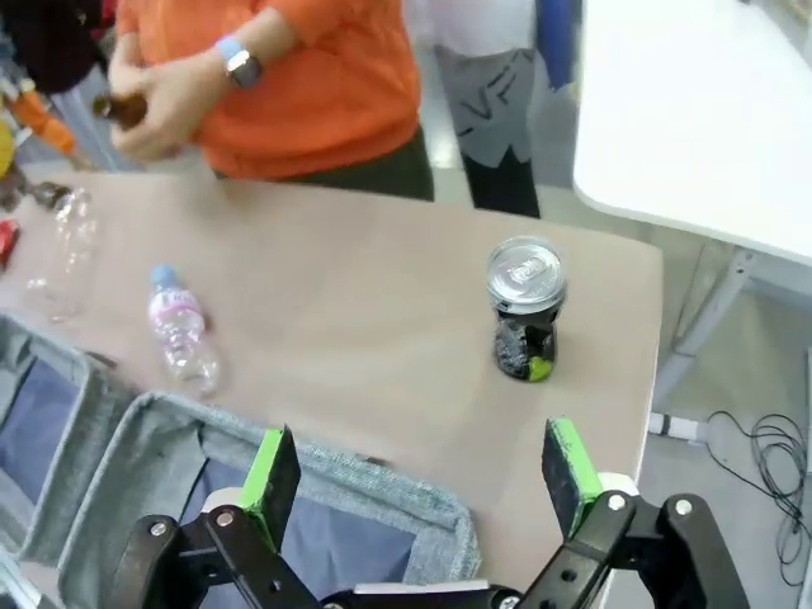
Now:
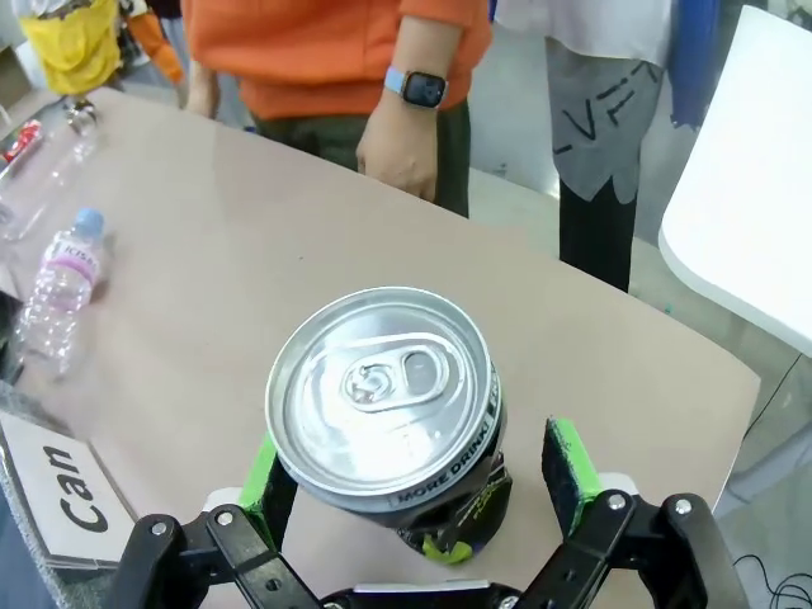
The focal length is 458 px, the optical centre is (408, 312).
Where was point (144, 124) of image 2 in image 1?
[140, 194]
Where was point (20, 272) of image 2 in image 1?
[94, 340]
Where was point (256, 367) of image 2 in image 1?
[376, 325]
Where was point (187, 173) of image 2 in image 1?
[223, 222]
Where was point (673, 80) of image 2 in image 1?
[544, 56]
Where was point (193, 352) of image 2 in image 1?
[322, 333]
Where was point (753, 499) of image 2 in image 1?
[698, 353]
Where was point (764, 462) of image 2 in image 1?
[692, 320]
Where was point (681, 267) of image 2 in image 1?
[593, 199]
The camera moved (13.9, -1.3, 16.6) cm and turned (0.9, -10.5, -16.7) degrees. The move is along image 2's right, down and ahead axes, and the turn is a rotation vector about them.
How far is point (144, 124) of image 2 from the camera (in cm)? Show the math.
Match in image 1: (140, 194)
Lens distortion: too large to triangulate
Depth by eye ≈ 55.0 cm
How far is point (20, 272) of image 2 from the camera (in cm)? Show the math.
Match in image 1: (94, 340)
Lens distortion: too large to triangulate
Depth by eye ≈ 39.0 cm
